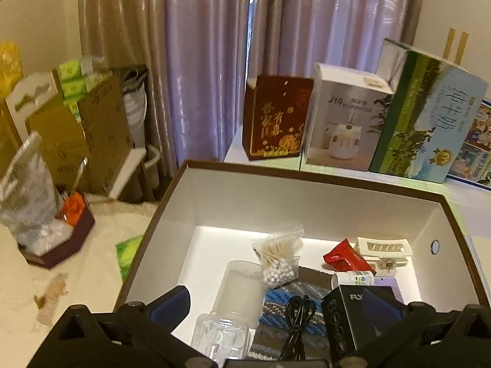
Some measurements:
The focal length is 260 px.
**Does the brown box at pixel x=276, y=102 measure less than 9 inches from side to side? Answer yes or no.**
Yes

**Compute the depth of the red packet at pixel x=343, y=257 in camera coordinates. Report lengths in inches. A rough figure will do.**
13 inches

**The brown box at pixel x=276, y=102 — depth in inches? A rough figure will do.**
17 inches

